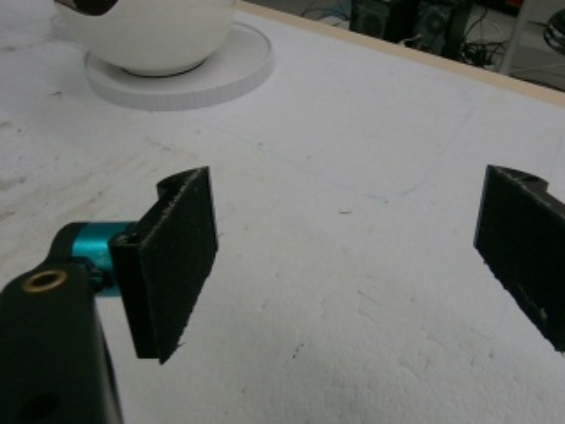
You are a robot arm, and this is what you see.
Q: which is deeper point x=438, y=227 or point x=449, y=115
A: Point x=449, y=115.
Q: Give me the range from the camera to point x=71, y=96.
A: Approx. 0.334 meters.
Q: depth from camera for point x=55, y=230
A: Approx. 0.226 meters.
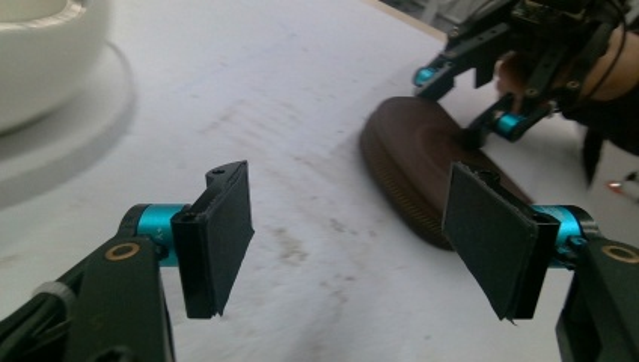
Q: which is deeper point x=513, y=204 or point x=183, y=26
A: Point x=183, y=26.
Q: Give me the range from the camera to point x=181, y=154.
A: Approx. 0.180 meters.
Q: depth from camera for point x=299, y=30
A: Approx. 0.335 meters.
